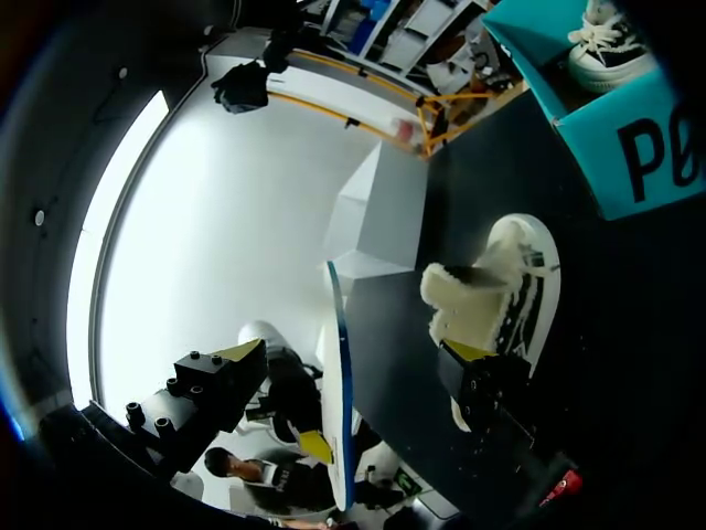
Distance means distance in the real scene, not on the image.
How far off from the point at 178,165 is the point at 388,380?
2.10 metres

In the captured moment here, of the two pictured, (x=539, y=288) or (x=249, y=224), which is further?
(x=249, y=224)

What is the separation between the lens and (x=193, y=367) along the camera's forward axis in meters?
0.06

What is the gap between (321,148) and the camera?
181.2cm

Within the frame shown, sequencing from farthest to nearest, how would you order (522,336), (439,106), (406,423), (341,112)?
(341,112) → (439,106) → (406,423) → (522,336)

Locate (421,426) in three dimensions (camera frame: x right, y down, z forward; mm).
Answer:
(112, 274, 306)

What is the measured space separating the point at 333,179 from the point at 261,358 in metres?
1.86

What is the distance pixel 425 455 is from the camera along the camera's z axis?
0.27 meters

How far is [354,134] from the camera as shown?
6.333ft

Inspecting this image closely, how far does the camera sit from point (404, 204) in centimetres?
50.8

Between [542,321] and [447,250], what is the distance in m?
0.25

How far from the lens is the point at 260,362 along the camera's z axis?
4.00 inches

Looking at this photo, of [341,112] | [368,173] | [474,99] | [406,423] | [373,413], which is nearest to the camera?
[406,423]

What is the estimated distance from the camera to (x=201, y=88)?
1.52m

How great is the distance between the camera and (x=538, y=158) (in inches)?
9.26

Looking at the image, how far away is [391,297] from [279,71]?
1.98 metres

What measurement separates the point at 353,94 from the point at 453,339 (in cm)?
226.5

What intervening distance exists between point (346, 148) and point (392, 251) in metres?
1.71

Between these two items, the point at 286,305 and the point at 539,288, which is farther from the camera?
the point at 286,305

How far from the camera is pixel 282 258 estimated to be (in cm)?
162.1

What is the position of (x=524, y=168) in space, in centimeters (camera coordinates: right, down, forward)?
(25.7, -14.2, 26.3)

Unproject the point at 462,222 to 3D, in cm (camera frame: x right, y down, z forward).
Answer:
(19.5, -7.1, 38.6)

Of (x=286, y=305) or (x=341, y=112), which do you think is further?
(x=341, y=112)
